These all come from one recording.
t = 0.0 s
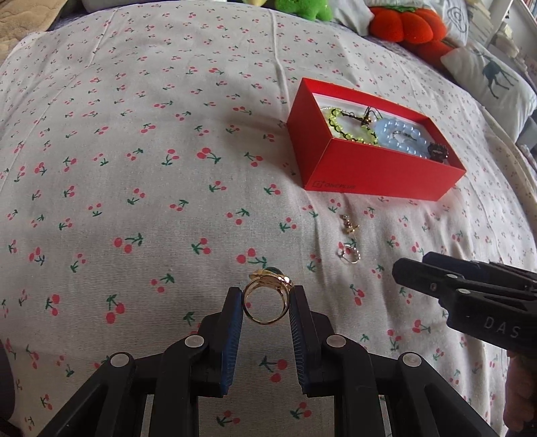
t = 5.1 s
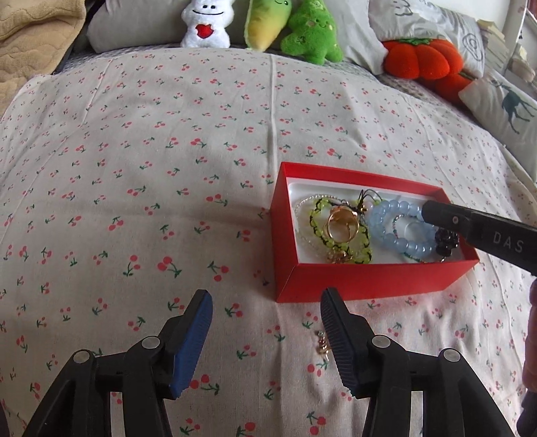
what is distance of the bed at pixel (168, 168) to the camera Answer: Approximately 23.4 cm
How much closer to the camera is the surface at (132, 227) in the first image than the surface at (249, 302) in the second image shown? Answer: 2.4 cm
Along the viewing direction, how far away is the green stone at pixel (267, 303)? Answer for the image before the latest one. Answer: Approximately 14.7 cm
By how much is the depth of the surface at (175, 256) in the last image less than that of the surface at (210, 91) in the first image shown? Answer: 6.0 cm
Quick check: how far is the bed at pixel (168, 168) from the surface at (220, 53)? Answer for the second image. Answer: Approximately 28.7 cm
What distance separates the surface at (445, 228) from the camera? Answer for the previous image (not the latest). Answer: Approximately 22.5 cm
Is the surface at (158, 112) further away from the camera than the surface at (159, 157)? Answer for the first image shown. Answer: Yes
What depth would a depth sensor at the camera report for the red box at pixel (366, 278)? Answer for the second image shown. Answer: Approximately 15.6 cm
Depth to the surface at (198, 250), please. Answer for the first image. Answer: Approximately 15.2 cm
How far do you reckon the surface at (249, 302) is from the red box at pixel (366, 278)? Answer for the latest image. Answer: Approximately 8.2 cm
